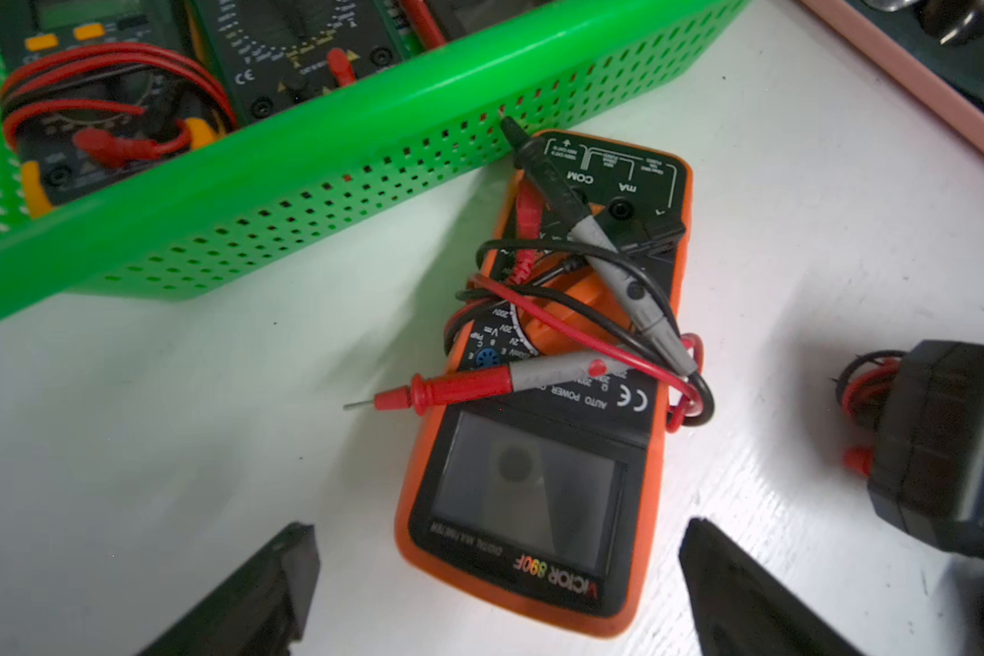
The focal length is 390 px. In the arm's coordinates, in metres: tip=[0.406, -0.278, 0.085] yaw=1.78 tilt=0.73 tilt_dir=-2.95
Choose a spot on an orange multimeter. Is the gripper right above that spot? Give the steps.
Orange multimeter: pixel (542, 434)
Where the gripper would land: (499, 513)
Error right in the image: about 0.014 m
Error up in the image: about 0.023 m
Image right, in the arm's axes = (cos(yaw), sin(yaw)) = (cos(1.78), sin(1.78)) = (-0.208, 0.978)
Image up, in the arm's axes = (-sin(yaw), cos(yaw)) = (-0.978, -0.208)
Move = error right * image right + error up * image up = 0.014 * (-0.208, 0.978) + 0.023 * (-0.978, -0.208) = (-0.025, 0.009) m
New position = tip + move = (0.406, -0.278) + (-0.025, 0.009) = (0.381, -0.269) m
Length of the move = sqrt((-0.025)^2 + 0.009^2) = 0.027 m
Lined up (within 0.02 m)? 0.027 >= 0.02, so no
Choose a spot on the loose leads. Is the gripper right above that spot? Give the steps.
Loose leads: pixel (601, 321)
Where the gripper would land: (499, 513)
Error right in the image: about 0.032 m
Error up in the image: about 0.055 m
Image right, in the arm's axes = (cos(yaw), sin(yaw)) = (cos(1.78), sin(1.78)) = (-0.208, 0.978)
Image up, in the arm's axes = (-sin(yaw), cos(yaw)) = (-0.978, -0.208)
Move = error right * image right + error up * image up = 0.032 * (-0.208, 0.978) + 0.055 * (-0.978, -0.208) = (-0.060, 0.020) m
New position = tip + move = (0.406, -0.278) + (-0.060, 0.020) = (0.346, -0.258) m
Length of the move = sqrt((-0.060)^2 + 0.020^2) = 0.063 m
Lined up (within 0.02 m)? 0.063 >= 0.02, so no
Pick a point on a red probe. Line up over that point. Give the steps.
Red probe: pixel (456, 390)
Where the gripper would land: (499, 513)
Error right in the image: about -0.014 m
Error up in the image: about 0.036 m
Image right, in the arm's axes = (cos(yaw), sin(yaw)) = (cos(1.78), sin(1.78)) = (-0.208, 0.978)
Image up, in the arm's axes = (-sin(yaw), cos(yaw)) = (-0.978, -0.208)
Move = error right * image right + error up * image up = -0.014 * (-0.208, 0.978) + 0.036 * (-0.978, -0.208) = (-0.032, -0.021) m
New position = tip + move = (0.406, -0.278) + (-0.032, -0.021) = (0.374, -0.299) m
Length of the move = sqrt((-0.032)^2 + (-0.021)^2) = 0.038 m
Lined up already (within 0.02 m)? 0.038 >= 0.02, so no
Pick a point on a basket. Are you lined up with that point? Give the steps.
Basket: pixel (326, 133)
Where the gripper would land: (499, 513)
Error right in the image: about -0.042 m
Error up in the image: about 0.089 m
Image right, in the arm's axes = (cos(yaw), sin(yaw)) = (cos(1.78), sin(1.78)) = (-0.208, 0.978)
Image up, in the arm's axes = (-sin(yaw), cos(yaw)) = (-0.978, -0.208)
Move = error right * image right + error up * image up = -0.042 * (-0.208, 0.978) + 0.089 * (-0.978, -0.208) = (-0.078, -0.060) m
New position = tip + move = (0.406, -0.278) + (-0.078, -0.060) = (0.328, -0.338) m
Length of the move = sqrt((-0.078)^2 + (-0.060)^2) = 0.098 m
Lined up (within 0.02 m)? 0.098 >= 0.02, so no
